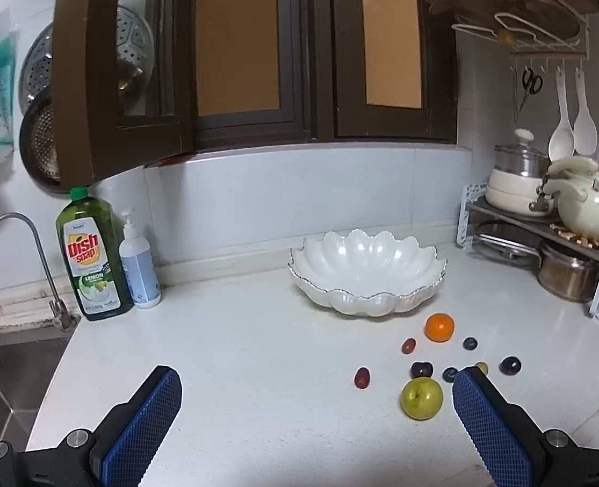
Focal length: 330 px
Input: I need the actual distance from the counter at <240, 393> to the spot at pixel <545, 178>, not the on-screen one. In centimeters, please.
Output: about 70.9 centimeters
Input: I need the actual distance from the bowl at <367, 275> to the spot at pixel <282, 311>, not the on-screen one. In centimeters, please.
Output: about 19.7 centimeters
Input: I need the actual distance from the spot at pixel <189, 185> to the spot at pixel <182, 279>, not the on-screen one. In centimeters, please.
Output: about 19.8 centimeters
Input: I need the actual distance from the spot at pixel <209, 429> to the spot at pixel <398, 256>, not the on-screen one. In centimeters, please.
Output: about 49.3 centimeters
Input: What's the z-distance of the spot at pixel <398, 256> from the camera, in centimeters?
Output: about 66.0 centimeters
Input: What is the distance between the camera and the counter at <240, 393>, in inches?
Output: about 14.8 inches
